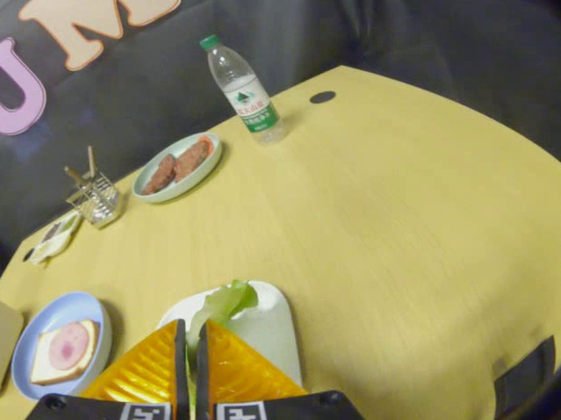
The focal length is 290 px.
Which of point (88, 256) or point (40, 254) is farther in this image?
point (40, 254)

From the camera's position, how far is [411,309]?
0.21 meters

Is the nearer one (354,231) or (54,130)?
(354,231)

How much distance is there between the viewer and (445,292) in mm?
206

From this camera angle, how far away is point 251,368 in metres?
0.10

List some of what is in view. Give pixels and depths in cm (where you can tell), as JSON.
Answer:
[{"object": "water bottle", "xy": [244, 91]}, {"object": "yellow table", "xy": [407, 235], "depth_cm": 26.8}, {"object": "small dish", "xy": [54, 236], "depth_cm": 57.5}, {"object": "white tray", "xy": [272, 331], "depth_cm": 22.0}, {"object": "blue plate", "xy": [40, 328], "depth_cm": 30.2}, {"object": "leafy greens", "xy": [227, 299]}]

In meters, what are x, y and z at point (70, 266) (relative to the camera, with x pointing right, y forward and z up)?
(-0.401, 0.461, -0.133)

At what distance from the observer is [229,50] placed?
404 mm

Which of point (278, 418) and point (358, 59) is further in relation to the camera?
point (358, 59)

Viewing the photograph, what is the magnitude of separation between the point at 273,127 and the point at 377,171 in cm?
21.9

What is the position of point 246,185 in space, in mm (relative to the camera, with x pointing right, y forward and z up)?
(-51, 447, 42)

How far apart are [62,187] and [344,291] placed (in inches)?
36.31

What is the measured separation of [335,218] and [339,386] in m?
0.20

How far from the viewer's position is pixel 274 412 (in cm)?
6.5

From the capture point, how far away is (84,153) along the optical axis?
2.389 ft

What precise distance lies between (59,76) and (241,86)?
585mm

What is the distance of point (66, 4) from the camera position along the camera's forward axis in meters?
0.44

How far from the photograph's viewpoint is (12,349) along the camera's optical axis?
0.934ft
